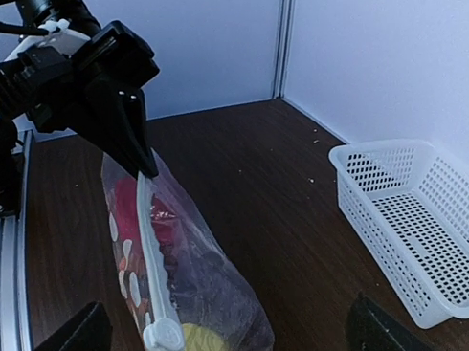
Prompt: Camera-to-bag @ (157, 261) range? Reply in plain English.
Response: The depth is 0.169 metres.

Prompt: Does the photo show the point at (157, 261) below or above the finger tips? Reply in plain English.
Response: In the photo, the point at (157, 261) is above the finger tips.

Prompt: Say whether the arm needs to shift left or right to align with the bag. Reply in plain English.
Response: Left, judging by the image.

